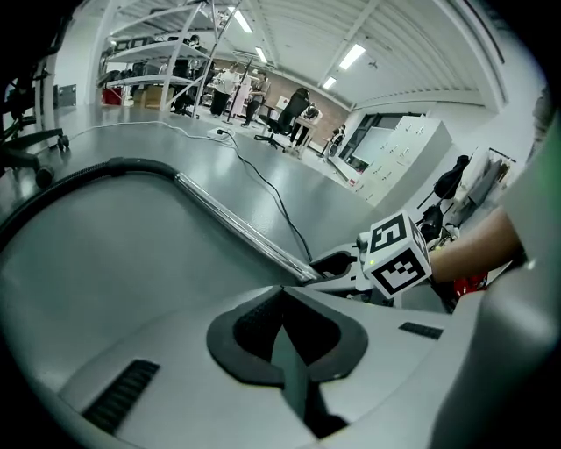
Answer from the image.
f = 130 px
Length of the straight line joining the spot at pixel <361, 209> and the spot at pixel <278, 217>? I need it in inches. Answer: 31.0 inches
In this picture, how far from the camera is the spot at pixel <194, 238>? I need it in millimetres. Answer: 231 millimetres
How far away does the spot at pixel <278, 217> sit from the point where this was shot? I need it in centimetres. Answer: 38.8 centimetres
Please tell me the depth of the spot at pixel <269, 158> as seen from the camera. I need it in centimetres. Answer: 77.0 centimetres
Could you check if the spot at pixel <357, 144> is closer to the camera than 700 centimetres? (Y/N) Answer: Y
